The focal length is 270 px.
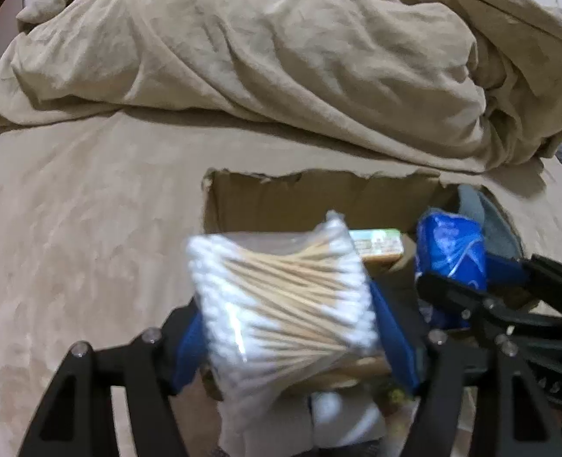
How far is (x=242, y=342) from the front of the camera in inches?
3.31

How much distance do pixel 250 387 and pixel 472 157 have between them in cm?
44.4

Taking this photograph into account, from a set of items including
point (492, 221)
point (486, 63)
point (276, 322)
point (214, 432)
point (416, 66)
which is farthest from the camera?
point (486, 63)

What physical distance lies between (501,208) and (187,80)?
1.128 feet

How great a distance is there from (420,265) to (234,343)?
12.0 cm

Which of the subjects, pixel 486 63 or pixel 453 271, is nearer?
pixel 453 271

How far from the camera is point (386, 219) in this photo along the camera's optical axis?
0.696 ft

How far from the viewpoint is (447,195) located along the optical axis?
0.194m

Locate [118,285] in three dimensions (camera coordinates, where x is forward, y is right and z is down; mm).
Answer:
(170, -122, 44)

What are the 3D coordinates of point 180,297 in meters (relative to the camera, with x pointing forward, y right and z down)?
(0.175, -0.071, 0.049)

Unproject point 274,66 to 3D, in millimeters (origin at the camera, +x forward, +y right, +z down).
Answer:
(248, -9, -172)

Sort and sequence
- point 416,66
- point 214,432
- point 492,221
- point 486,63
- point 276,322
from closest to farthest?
point 276,322 → point 214,432 → point 492,221 → point 416,66 → point 486,63

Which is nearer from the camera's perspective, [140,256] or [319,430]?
[319,430]

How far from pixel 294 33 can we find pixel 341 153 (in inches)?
5.92

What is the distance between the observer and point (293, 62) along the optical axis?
24.4 cm

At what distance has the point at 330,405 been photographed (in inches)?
4.43

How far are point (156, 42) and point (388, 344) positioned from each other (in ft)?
1.092

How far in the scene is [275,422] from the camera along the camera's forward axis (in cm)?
10.3

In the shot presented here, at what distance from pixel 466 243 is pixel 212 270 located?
0.478ft

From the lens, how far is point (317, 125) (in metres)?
0.281

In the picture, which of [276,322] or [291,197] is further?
[291,197]

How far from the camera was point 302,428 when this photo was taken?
103 mm

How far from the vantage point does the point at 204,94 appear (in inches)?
10.16
